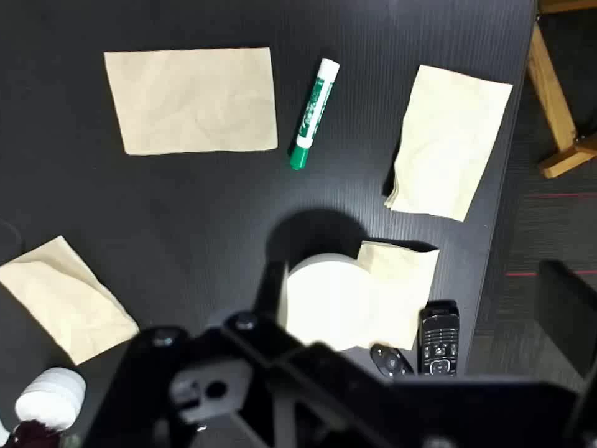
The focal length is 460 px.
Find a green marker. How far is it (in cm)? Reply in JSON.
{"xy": [329, 67], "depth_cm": 46.0}
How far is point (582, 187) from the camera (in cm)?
150.2
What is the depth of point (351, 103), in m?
0.490
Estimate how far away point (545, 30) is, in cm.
131.5
